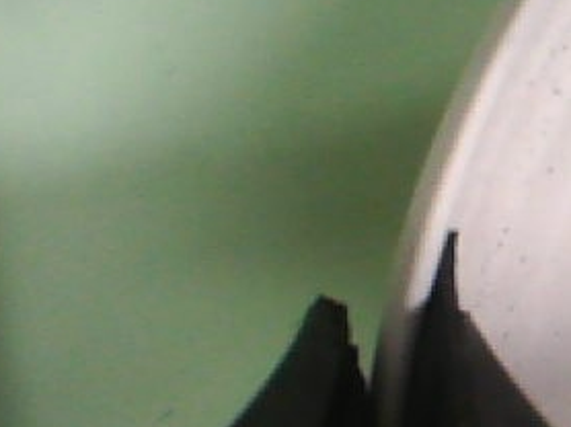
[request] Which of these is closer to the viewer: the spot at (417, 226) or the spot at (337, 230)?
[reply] the spot at (417, 226)
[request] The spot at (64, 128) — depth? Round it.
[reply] 7 inches
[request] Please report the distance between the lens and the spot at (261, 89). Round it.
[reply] 8 inches
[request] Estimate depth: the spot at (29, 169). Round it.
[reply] 7 inches
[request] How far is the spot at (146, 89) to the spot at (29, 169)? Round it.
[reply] 1 inch
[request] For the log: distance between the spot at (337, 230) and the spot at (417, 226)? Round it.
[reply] 3 inches
